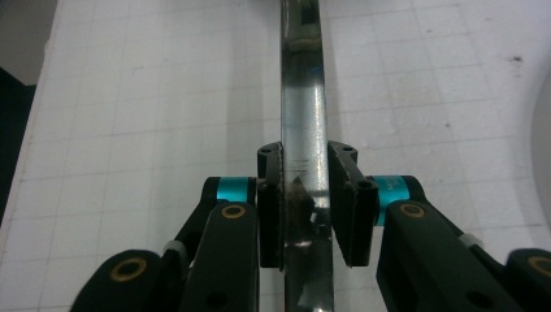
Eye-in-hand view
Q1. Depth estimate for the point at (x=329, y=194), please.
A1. 8.1 cm

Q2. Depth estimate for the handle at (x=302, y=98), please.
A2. 9.0 cm

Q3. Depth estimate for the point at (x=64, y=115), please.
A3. 15.5 cm

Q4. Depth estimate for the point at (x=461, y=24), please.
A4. 15.0 cm

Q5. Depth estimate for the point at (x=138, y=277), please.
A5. 5.1 cm

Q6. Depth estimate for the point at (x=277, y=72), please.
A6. 15.1 cm

